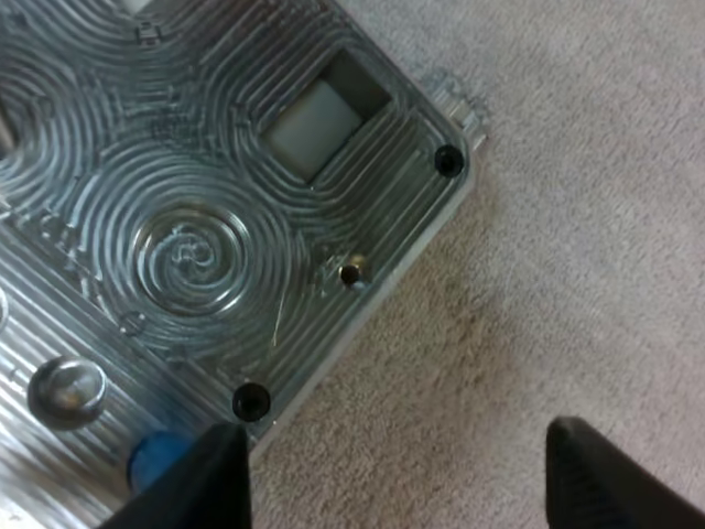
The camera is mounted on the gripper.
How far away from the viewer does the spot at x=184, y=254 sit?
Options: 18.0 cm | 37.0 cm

18.0 cm

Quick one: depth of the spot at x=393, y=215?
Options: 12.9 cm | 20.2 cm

20.2 cm

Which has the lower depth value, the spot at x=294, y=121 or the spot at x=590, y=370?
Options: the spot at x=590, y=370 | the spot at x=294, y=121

the spot at x=294, y=121

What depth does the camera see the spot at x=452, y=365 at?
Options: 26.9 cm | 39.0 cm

26.9 cm

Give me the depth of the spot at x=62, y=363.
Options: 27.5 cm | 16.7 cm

16.7 cm

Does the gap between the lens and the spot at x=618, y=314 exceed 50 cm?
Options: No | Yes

No

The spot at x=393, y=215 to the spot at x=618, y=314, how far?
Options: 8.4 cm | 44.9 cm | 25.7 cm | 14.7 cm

14.7 cm

